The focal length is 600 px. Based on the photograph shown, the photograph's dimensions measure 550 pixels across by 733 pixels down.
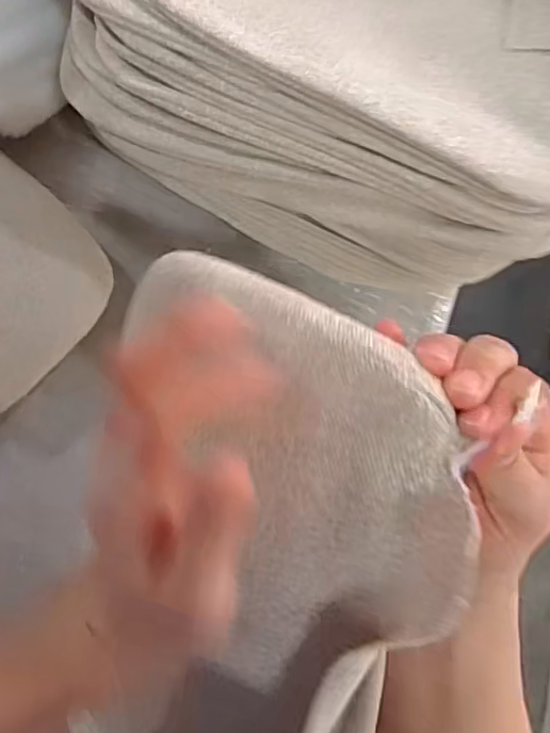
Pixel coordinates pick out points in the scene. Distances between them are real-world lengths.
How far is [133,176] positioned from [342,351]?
506mm

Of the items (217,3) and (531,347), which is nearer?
(217,3)

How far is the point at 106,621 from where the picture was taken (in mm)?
291

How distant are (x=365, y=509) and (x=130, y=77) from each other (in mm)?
383

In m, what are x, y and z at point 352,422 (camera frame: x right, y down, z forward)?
(0.033, 0.022, 0.304)

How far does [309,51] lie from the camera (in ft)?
1.52

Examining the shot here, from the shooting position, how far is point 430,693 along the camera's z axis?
39.6 centimetres

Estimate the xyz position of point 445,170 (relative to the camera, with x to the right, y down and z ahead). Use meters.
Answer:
(0.127, -0.153, 0.466)

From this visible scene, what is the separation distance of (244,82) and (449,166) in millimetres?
170

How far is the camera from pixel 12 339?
554 millimetres

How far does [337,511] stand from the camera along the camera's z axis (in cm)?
32.7

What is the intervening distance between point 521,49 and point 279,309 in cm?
36.7

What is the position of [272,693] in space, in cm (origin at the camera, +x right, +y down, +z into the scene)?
(-0.7, 18.1, 39.7)

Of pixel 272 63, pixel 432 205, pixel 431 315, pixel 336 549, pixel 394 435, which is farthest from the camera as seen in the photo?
pixel 431 315

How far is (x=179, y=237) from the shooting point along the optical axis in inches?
27.24

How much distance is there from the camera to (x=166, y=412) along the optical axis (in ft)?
0.81

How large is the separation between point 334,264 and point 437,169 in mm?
201

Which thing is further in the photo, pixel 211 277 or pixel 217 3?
pixel 217 3

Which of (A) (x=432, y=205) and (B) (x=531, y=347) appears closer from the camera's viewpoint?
(A) (x=432, y=205)

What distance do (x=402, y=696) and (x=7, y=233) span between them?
468 millimetres

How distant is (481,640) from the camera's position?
0.39 metres

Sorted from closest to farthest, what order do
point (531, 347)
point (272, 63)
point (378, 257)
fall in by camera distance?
point (272, 63) → point (378, 257) → point (531, 347)

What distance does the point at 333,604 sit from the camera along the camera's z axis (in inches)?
13.86
